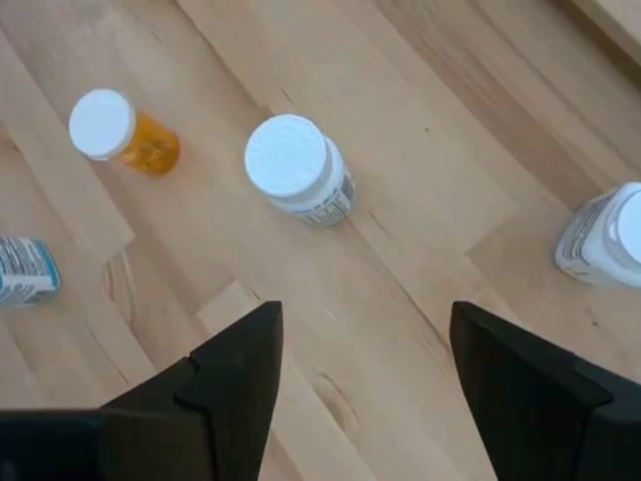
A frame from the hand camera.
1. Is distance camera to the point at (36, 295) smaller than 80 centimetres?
Yes.
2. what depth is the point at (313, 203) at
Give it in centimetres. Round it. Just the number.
24
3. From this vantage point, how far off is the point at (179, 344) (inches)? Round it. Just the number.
13
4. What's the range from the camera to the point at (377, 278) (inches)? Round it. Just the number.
12
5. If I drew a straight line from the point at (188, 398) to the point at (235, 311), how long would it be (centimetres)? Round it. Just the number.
26
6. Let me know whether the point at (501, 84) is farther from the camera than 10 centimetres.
Yes.
